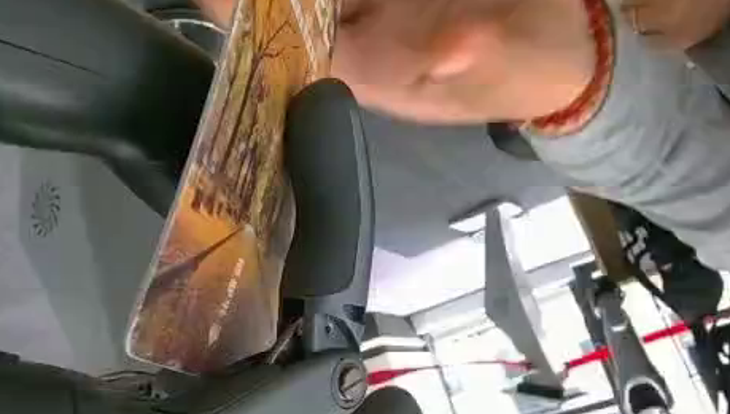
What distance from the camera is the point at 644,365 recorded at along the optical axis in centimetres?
174.4

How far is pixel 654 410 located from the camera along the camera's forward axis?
1698mm

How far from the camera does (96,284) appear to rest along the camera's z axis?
3.238 ft

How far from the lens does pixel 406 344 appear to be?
4.55 meters

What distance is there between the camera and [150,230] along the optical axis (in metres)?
1.08

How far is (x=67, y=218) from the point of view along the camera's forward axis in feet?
3.42

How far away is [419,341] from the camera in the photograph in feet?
15.32

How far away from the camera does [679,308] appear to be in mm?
1732

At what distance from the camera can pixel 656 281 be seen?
1782 millimetres
